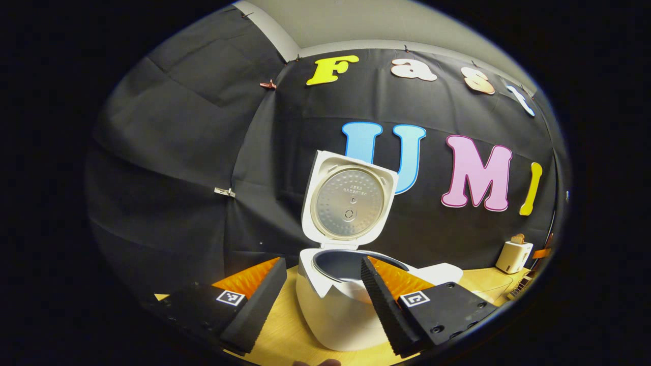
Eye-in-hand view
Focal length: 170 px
Subtracting the depth of pixel (x=416, y=186) from that of pixel (x=342, y=133) gives 124 millimetres.
As for pixel (x=431, y=155) and pixel (x=385, y=190), the farther away is pixel (x=431, y=155).
From the lens, pixel (x=227, y=145) is about 586 millimetres away.
The depth of pixel (x=233, y=170) is 627 millimetres.
From the lens, pixel (x=397, y=251) is about 561 millimetres away.
